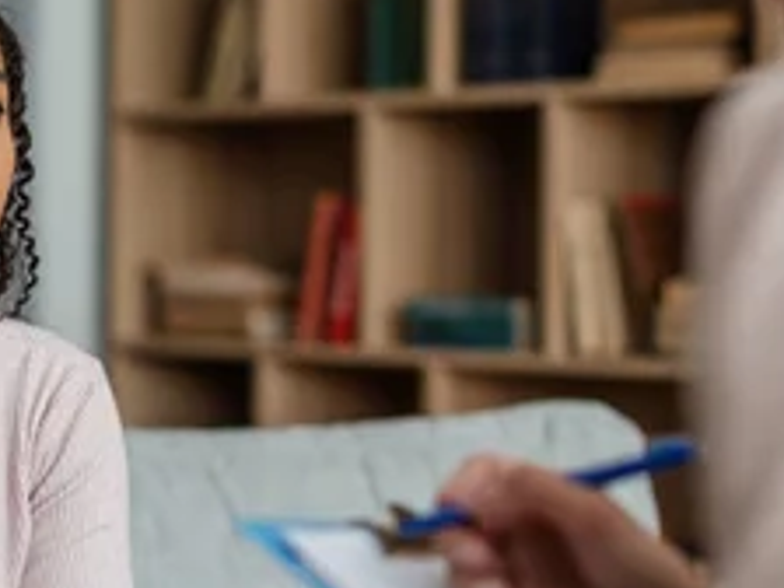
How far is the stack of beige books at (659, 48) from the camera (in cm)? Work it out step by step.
Edges: (598, 58), (736, 58)
Actual size ≈ 19.9 cm
Size in the image = 736 - 598 = 138 px
Focal length ≈ 2380 px
Depth = focal length * actual size / size in the image = 2380 * 19.9 / 138 = 343.2 cm
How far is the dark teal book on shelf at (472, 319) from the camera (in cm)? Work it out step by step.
Edges: (396, 318), (532, 324)
Actual size ≈ 21.6 cm
Size in the image = sqrt((532 - 396)^2 + (324 - 318)^2) = 136 px
Depth = focal length * actual size / size in the image = 2380 * 21.6 / 136 = 378.0 cm
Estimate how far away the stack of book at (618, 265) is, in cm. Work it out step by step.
Edges: (620, 198), (619, 357)
Actual size ≈ 24.0 cm
Size in the image = sqrt((620 - 619)^2 + (357 - 198)^2) = 159 px
Depth = focal length * actual size / size in the image = 2380 * 24.0 / 159 = 359.2 cm
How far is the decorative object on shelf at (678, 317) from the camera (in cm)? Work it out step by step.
Edges: (682, 274), (673, 359)
Actual size ≈ 12.4 cm
Size in the image = sqrt((682 - 673)^2 + (359 - 274)^2) = 85 px
Depth = focal length * actual size / size in the image = 2380 * 12.4 / 85 = 347.2 cm
